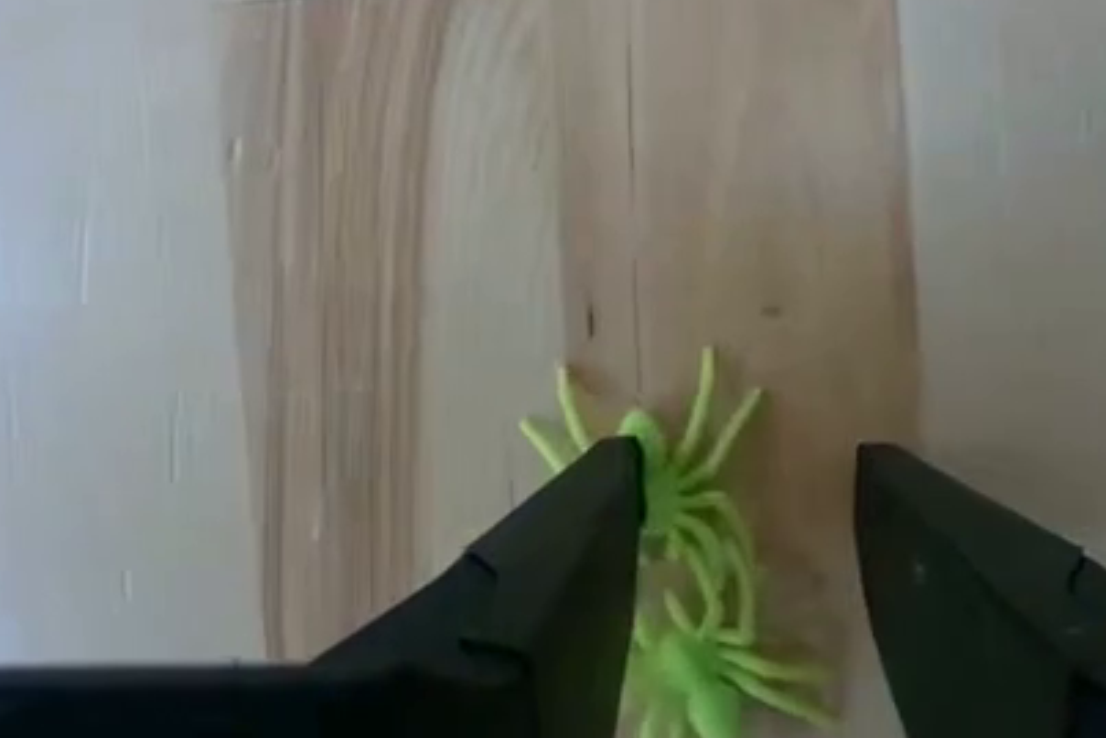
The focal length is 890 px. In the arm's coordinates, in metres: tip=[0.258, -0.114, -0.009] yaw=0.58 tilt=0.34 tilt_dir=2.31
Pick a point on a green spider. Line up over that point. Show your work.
Green spider: at (698, 670)
Going straight down, the gripper lands at: (747, 480)
Offset right in the image ≈ -0.007 m
Offset up in the image ≈ -0.023 m
Image right, in the arm's axes = (cos(yaw), sin(yaw)) = (cos(0.58), sin(0.58)) = (0.836, 0.548)
Image up, in the arm's axes = (-sin(yaw), cos(yaw)) = (-0.548, 0.836)
Move = offset right · image right + offset up · image up = -0.007 · (0.836, 0.548) + (-0.023) · (-0.548, 0.836) = (0.007, -0.023) m
Goal = tip + move = (0.258, -0.114) + (0.007, -0.023) = (0.265, -0.137) m
Distance to move = √(0.007² + (-0.023)²) = 0.024 m
Lined up to begin with (within 0.02 m)? 0.024 ≥ 0.02, so no
